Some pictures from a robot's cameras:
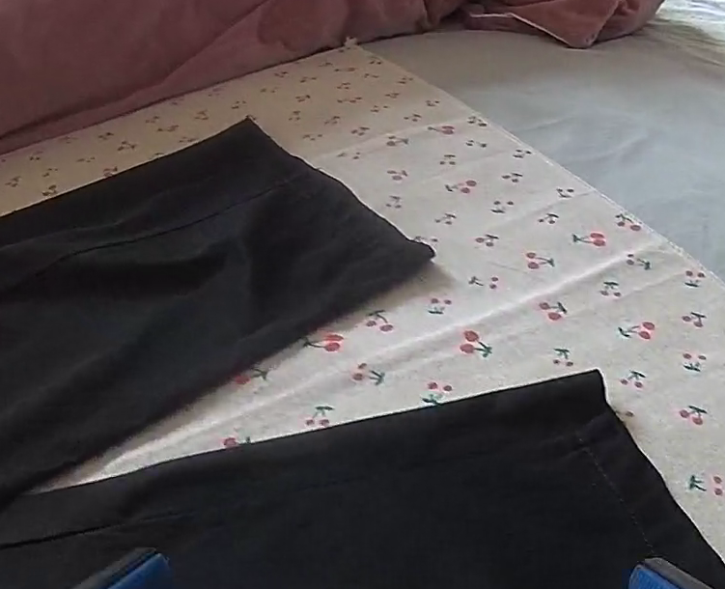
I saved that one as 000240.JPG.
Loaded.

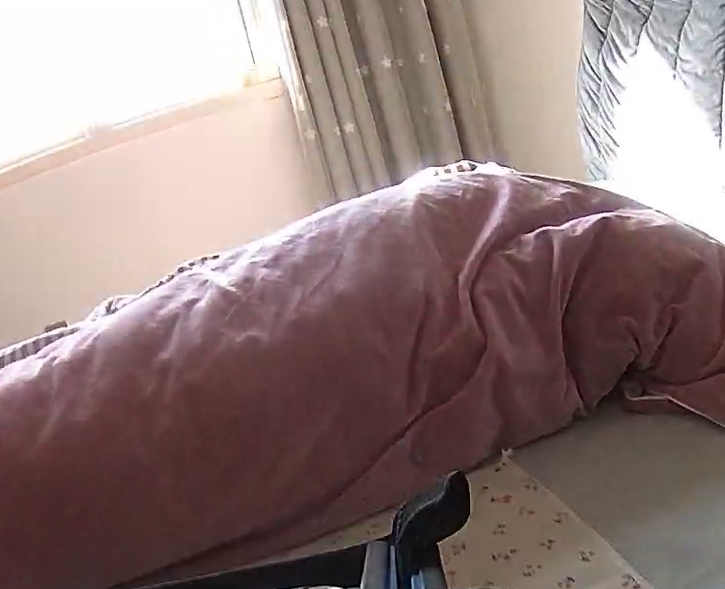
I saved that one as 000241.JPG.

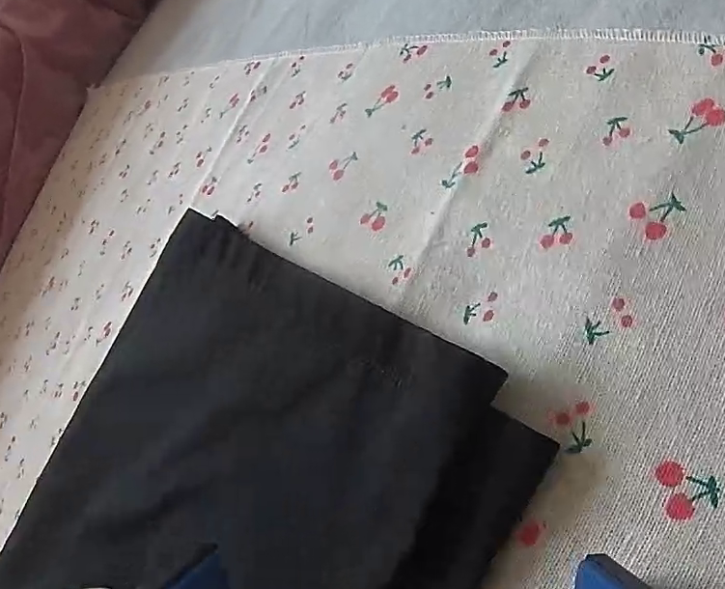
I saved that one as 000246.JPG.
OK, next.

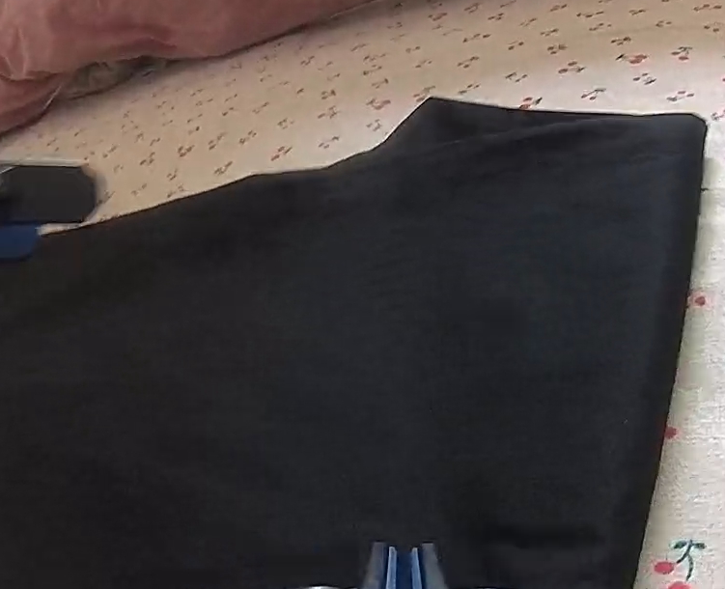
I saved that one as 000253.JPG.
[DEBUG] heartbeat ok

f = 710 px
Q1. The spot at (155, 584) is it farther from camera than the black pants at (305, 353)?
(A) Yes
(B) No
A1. (B)

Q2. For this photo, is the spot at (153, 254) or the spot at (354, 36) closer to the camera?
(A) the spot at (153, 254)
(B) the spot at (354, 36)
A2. (A)

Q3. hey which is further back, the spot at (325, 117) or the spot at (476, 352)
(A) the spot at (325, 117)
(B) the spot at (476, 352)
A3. (A)

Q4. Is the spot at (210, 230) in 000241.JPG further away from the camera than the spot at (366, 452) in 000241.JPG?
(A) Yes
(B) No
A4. (A)

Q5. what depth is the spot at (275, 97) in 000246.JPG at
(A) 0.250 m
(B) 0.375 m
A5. (B)

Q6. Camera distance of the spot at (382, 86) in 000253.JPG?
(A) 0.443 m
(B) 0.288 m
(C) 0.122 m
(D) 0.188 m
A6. (A)

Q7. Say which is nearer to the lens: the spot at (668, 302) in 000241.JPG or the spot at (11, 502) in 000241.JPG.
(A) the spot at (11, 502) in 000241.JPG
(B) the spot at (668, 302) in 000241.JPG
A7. (A)

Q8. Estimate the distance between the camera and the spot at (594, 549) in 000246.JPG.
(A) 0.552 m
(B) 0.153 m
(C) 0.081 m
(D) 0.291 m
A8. (B)

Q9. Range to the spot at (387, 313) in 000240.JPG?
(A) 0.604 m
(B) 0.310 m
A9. (B)

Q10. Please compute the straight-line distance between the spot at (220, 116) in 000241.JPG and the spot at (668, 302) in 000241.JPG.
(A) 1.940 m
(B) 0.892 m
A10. (A)

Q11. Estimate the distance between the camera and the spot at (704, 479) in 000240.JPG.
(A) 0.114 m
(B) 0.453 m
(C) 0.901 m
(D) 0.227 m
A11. (D)

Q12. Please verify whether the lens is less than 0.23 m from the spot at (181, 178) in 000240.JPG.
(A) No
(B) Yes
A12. (A)

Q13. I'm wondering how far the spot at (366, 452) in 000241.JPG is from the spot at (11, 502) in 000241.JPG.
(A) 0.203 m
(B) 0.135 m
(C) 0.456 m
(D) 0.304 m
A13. (D)

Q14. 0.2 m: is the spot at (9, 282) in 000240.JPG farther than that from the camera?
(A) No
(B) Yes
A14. (B)

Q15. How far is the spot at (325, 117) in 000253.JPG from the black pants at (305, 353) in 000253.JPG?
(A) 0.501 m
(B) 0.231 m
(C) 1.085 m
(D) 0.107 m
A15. (B)

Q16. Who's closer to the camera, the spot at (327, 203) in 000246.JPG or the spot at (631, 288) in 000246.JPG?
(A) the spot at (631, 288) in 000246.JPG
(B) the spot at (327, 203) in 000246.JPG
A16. (A)

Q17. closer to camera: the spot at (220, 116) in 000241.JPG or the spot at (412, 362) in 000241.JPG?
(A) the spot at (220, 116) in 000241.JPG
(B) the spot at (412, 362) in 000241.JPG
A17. (B)

